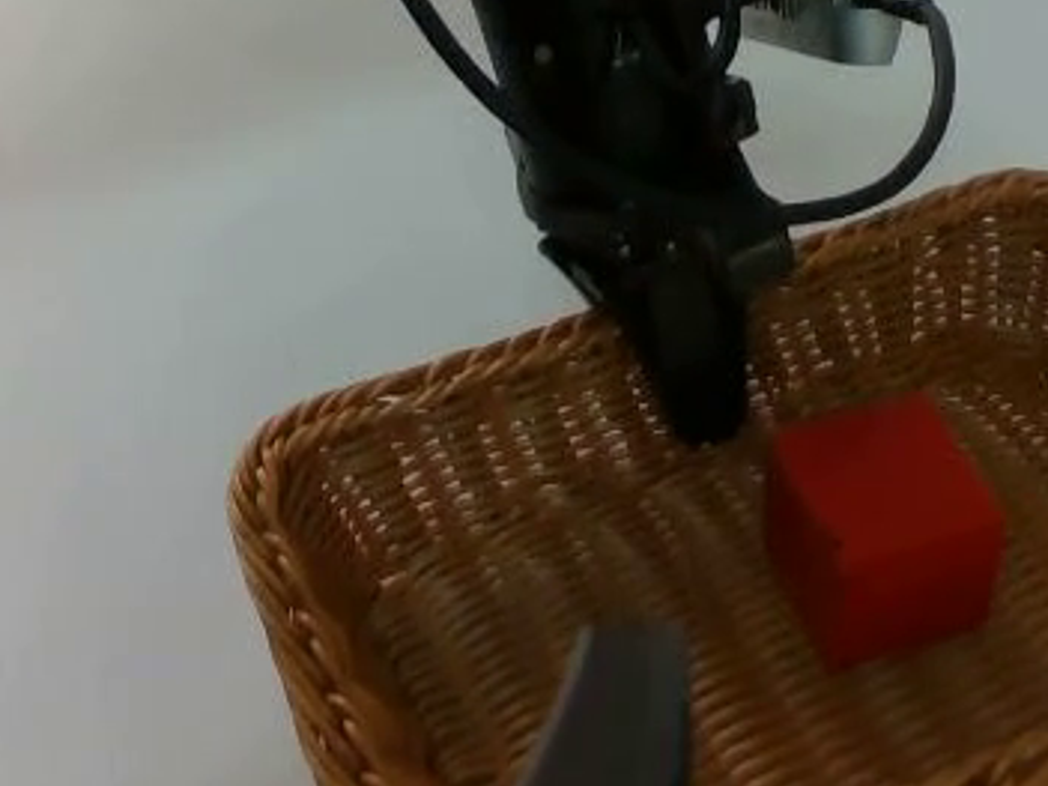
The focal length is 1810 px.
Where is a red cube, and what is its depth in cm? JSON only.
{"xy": [882, 524], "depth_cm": 50.3}
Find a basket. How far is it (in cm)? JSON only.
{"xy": [771, 751], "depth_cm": 51.3}
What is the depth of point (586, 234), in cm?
50.8
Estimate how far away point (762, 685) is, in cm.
52.6
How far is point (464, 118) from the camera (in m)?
0.687
